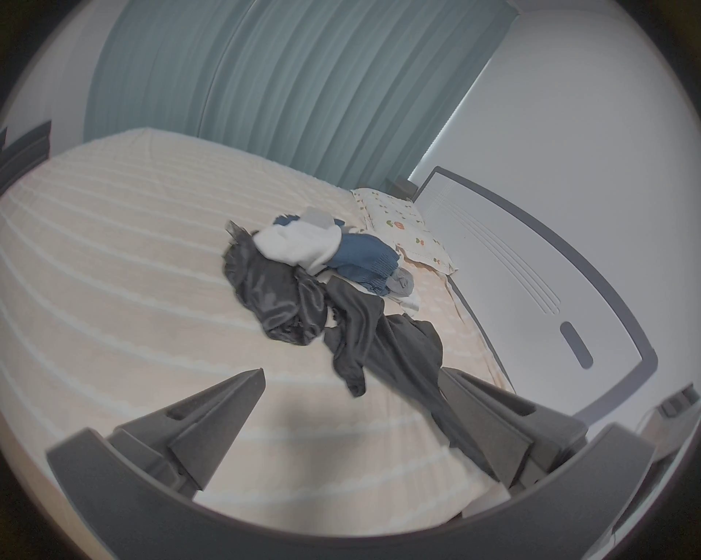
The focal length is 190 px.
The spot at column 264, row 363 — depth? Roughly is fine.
10 inches
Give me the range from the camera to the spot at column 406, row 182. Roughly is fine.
54 inches
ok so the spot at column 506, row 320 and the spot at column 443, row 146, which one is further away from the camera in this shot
The spot at column 443, row 146
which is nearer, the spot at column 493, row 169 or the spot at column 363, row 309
The spot at column 363, row 309
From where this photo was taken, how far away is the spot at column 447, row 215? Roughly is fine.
37 inches
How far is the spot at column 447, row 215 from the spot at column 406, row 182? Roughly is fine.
25 inches
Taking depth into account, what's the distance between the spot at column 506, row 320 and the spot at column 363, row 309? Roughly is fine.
22 inches
